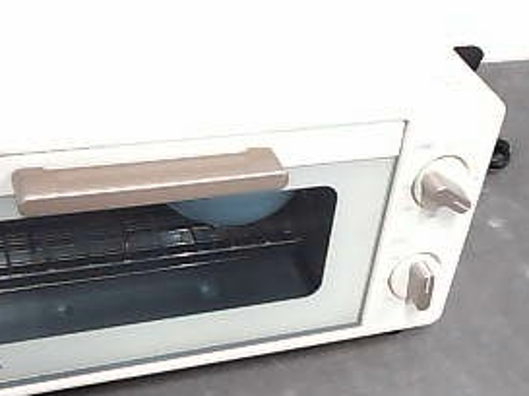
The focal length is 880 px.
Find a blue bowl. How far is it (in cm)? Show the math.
Pixel: (237, 208)
Edges: (184, 217), (286, 203)
Size in the image = √((286 - 184)² + (217 - 203)²) = 103 px
True size ≈ 5.9 cm
Distance = focal length · true size / size in the image = 880 · 5.9 / 103 = 50.4 cm
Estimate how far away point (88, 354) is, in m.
0.53
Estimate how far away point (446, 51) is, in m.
0.53
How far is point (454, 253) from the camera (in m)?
0.57
